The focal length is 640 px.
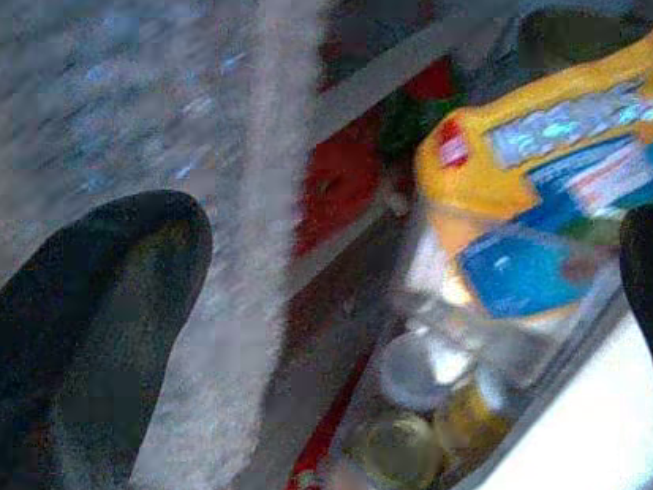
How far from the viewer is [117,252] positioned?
7.4cm

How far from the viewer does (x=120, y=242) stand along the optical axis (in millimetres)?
76

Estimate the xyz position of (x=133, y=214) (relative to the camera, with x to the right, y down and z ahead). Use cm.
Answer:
(-2.5, -0.4, 8.4)

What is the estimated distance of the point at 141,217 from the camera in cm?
8.4

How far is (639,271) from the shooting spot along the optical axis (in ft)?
0.321

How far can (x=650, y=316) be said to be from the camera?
0.095m

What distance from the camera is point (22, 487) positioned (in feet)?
0.194

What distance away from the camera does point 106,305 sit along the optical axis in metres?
0.069

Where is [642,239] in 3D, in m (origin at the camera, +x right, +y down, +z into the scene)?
(0.049, -0.001, 0.096)

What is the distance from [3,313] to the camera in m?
0.067

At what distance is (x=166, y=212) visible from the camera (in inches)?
3.49

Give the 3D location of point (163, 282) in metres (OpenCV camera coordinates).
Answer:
(-0.021, 0.005, 0.087)

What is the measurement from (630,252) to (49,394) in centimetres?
8.5
